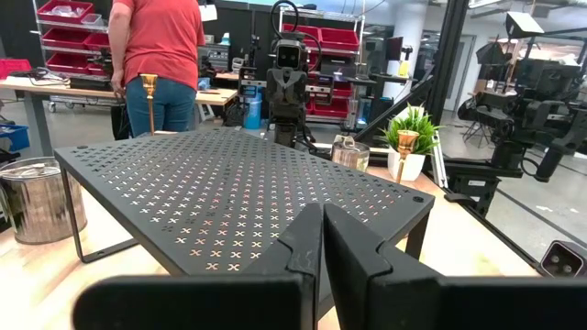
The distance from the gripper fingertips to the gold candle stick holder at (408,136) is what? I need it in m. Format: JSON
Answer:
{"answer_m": 0.356}
